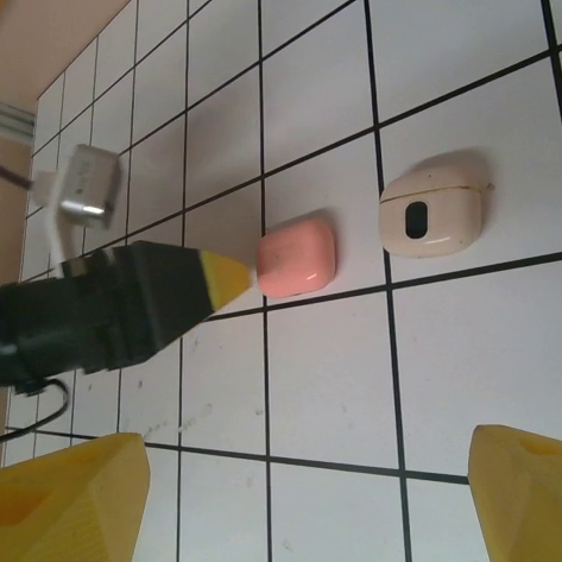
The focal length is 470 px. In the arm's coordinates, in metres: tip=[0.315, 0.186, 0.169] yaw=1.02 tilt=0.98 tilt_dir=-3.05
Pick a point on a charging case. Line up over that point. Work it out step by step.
Charging case: pixel (429, 216)
Where the gripper would land: (543, 425)
Gap right in the image ≈ -0.030 m
Gap up in the image ≈ 0.099 m
Image right, in the arm's axes = (cos(yaw), sin(yaw)) = (cos(1.02), sin(1.02)) = (0.523, 0.852)
Image up, in the arm's axes = (-sin(yaw), cos(yaw)) = (-0.852, 0.523)
Move = gap right * image right + gap up * image up = -0.030 * (0.523, 0.852) + 0.099 * (-0.852, 0.523) = (-0.100, 0.026) m
Target = tip + move = (0.315, 0.186) + (-0.100, 0.026) = (0.215, 0.212) m
Distance to move = sqrt((-0.100)^2 + 0.026^2) = 0.103 m
Lined up already (within 0.02 m)? 0.103 >= 0.02, so no
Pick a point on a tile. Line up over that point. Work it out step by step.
Tile: pixel (332, 395)
Where the gripper would land: (543, 425)
Gap right in the image ≈ -0.115 m
Gap up in the image ≈ 0.016 m
Image right, in the arm's axes = (cos(yaw), sin(yaw)) = (cos(1.02), sin(1.02)) = (0.523, 0.852)
Image up, in the arm's axes = (-sin(yaw), cos(yaw)) = (-0.852, 0.523)
Move = gap right * image right + gap up * image up = -0.115 * (0.523, 0.852) + 0.016 * (-0.852, 0.523) = (-0.074, -0.090) m
Target = tip + move = (0.315, 0.186) + (-0.074, -0.090) = (0.241, 0.096) m
Distance to move = sqrt((-0.074)^2 + (-0.090)^2) = 0.117 m
Lined up already (within 0.02 m)? 0.117 >= 0.02, so no
